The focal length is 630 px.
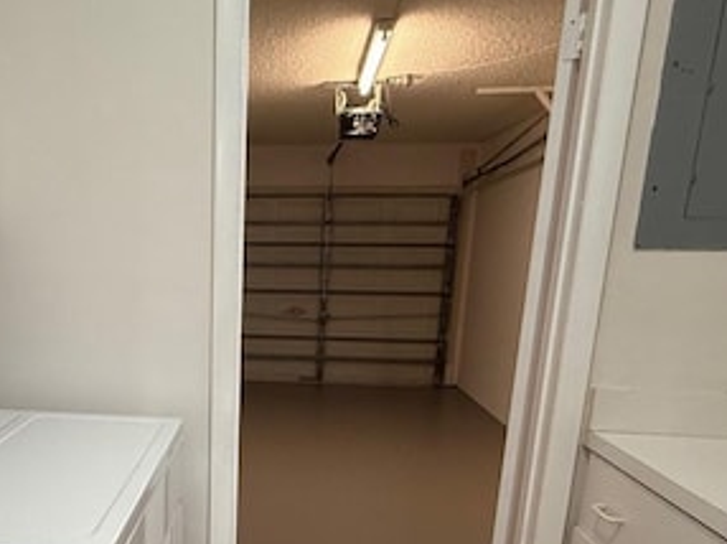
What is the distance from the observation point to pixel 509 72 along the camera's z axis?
4129 millimetres

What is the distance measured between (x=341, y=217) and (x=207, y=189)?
5265 millimetres

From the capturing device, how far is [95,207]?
4.89 feet

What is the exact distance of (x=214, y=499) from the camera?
1.54 meters

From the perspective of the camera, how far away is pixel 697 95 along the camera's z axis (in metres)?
1.63

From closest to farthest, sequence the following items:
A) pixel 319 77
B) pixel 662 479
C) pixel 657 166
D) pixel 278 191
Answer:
pixel 662 479
pixel 657 166
pixel 319 77
pixel 278 191

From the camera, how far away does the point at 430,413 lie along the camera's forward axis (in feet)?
18.4

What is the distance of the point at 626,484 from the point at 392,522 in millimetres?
1863

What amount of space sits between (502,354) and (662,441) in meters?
4.07

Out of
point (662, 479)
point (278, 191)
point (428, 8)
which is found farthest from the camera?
point (278, 191)

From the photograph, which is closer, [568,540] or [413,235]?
[568,540]

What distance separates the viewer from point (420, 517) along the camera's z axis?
127 inches

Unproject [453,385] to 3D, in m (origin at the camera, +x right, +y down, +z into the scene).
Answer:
(0.85, 1.24, 6.90)

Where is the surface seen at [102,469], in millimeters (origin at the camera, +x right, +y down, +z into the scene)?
(-475, 358, 1036)

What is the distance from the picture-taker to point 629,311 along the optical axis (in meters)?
1.65

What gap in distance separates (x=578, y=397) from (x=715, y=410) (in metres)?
0.29

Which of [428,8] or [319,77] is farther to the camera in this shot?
[319,77]

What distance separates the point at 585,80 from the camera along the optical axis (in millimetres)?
1655

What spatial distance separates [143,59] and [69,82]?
184mm

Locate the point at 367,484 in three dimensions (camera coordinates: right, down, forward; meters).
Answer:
(0.01, 1.25, 3.63)

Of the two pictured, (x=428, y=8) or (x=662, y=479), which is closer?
(x=662, y=479)

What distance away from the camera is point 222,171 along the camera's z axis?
151 centimetres

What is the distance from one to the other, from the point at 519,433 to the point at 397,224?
5157 mm
